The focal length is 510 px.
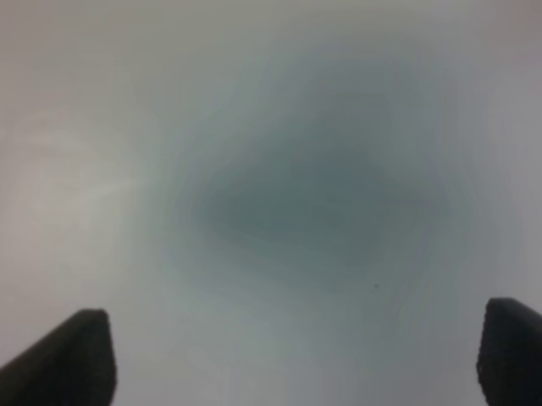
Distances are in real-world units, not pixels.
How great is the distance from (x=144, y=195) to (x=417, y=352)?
188mm

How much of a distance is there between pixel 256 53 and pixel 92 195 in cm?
11.7

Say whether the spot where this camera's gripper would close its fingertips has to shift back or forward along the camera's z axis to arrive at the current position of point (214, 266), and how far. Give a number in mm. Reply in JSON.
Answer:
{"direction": "forward", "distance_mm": 171}

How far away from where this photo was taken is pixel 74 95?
268 mm

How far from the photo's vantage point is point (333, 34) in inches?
11.13

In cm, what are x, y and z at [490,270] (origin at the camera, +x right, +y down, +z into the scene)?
(13.6, 3.9, 31.5)

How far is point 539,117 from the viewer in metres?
0.31

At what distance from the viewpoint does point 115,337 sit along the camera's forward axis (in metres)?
0.29

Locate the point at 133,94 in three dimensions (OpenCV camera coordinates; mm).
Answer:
(-72, -60, 272)

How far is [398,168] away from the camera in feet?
0.98

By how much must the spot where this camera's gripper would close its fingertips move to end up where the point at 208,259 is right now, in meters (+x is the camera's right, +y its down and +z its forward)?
(-0.039, -0.001, 0.170)

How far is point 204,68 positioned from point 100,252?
115 mm

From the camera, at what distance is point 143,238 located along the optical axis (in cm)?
28.3

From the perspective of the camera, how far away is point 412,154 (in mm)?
299

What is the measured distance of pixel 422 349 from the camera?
12.39 inches

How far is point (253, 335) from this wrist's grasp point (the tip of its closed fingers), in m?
0.18

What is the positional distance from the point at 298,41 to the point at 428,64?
0.251ft

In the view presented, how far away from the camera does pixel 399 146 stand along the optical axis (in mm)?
297

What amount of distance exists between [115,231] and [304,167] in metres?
0.11

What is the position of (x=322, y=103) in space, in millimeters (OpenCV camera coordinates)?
(30, -58, 287)

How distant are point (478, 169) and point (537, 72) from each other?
0.07 meters

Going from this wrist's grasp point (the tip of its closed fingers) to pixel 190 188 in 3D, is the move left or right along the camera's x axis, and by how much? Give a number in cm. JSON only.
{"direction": "left", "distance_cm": 4.9}
